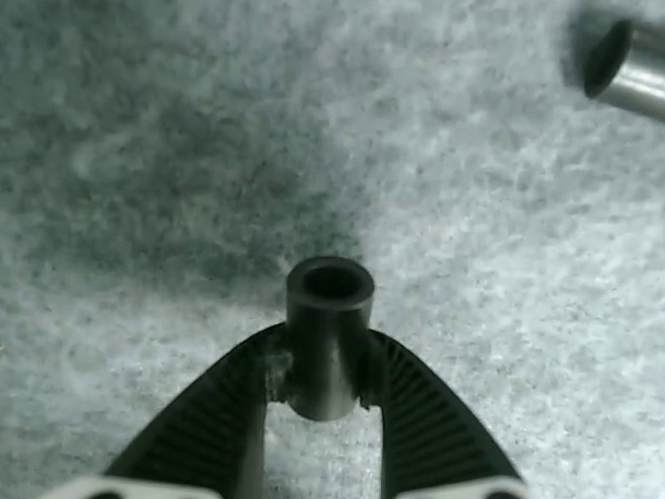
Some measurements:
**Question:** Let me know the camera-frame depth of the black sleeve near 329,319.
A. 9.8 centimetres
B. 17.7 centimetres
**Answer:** A

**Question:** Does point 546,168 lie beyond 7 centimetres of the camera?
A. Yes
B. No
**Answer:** A

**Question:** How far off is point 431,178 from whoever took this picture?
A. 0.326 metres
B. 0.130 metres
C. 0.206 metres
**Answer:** B

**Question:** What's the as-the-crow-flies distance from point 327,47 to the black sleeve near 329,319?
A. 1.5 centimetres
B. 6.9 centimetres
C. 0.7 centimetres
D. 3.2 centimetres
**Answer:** B

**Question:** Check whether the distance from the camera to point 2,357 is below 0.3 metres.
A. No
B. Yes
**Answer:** B

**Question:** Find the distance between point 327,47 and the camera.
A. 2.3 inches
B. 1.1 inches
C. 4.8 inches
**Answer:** C

